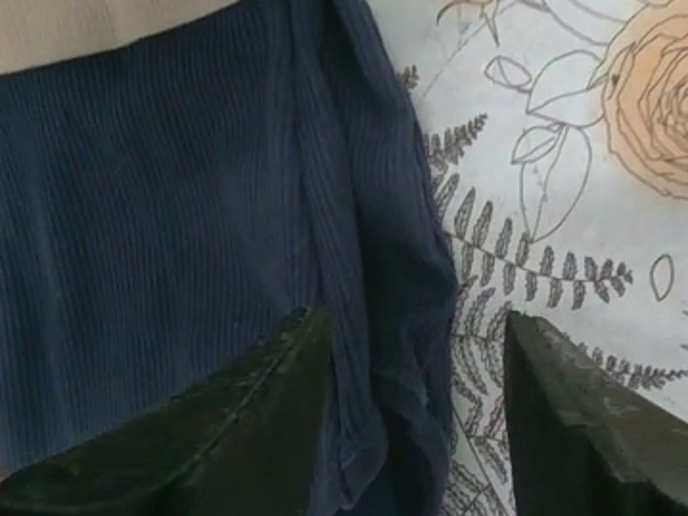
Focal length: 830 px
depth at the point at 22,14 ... 21.6 centimeters
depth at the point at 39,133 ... 22.2 centimeters
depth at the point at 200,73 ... 19.9 centimeters
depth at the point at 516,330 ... 13.2 centimeters
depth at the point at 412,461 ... 18.7 centimeters
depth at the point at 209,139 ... 20.2 centimeters
